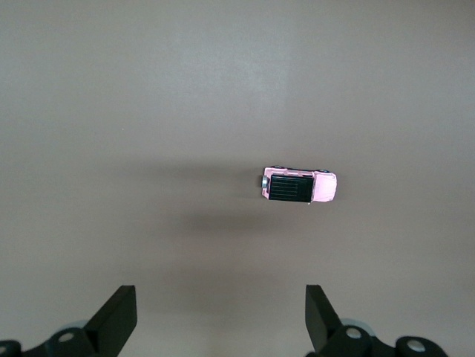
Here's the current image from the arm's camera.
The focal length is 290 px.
What's the horizontal offset of the pink jeep toy from the tool tip in this view? right by 8.1 cm
For pointing straight at the pink jeep toy, is the needed shift up or down in the camera frame? up
How far ahead along the tool axis is the pink jeep toy from the TCP? ~30.1 cm
